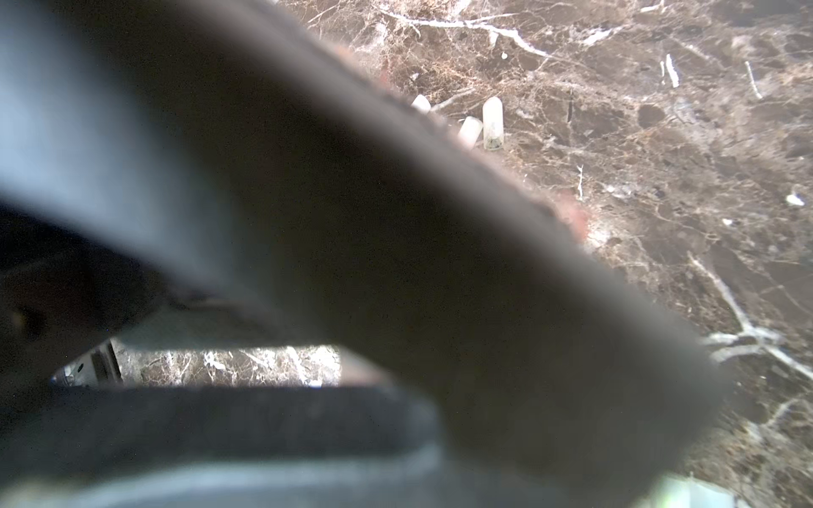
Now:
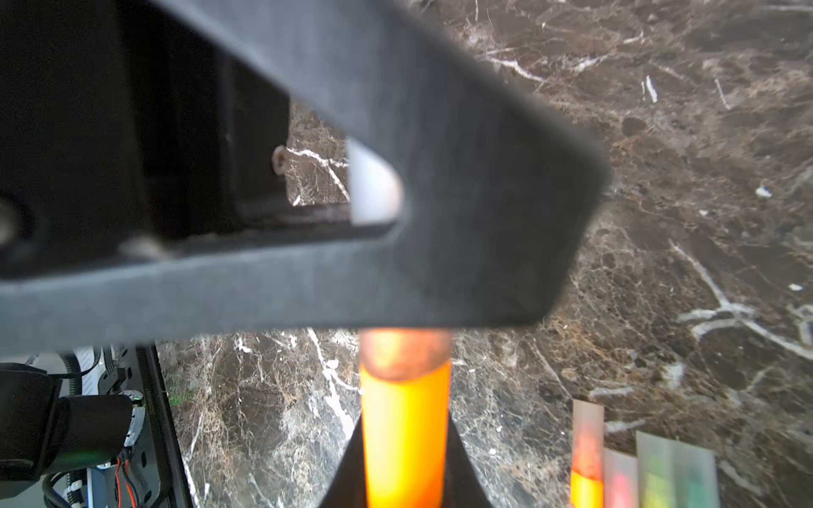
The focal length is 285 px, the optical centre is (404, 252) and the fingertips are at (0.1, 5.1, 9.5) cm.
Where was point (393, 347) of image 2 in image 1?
out of view
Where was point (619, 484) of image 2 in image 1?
out of view
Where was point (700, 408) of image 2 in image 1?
[716, 442]
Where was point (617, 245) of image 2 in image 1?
[630, 257]
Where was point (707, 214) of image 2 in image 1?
[731, 224]
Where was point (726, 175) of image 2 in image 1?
[754, 178]
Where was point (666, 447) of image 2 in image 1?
[683, 488]
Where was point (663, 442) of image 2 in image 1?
[679, 483]
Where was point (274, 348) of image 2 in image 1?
[249, 364]
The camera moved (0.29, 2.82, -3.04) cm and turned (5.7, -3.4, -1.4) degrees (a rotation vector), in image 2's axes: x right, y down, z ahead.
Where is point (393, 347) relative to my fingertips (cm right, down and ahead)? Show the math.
Same point in image 1: out of view, so can't triangulate
Estimated depth: about 4.3 cm
Right of the camera = (x - centre x) * depth / focal length = (393 - 404) * 4.3 / 285 = -0.2 cm
Down from the camera = (y - centre y) * depth / focal length = (347 - 252) * 4.3 / 285 = 1.4 cm
From the fingertips = (right, down, depth) - fingertips = (-0.2, 1.4, 4.3) - (0.1, 5.1, 9.5) = (-0.3, -3.7, -5.2) cm
Would closing now pinch that exact spot? no
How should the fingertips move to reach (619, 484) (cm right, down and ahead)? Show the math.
Same point in image 1: out of view, so can't triangulate
Estimated depth: about 15.0 cm
Right of the camera: about 11.4 cm
Down from the camera: about 11.4 cm
From the fingertips = (right, down, depth) - fingertips = (11.4, 11.4, 15.0) - (0.1, 5.1, 9.5) = (11.3, 6.3, 5.5) cm
Would closing now pinch that exact spot? no
